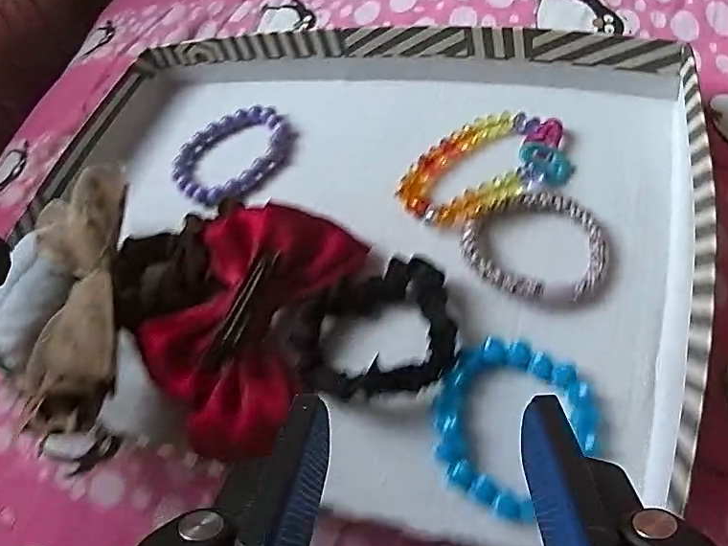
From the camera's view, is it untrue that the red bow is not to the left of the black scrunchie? yes
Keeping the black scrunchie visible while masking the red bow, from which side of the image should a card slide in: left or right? left
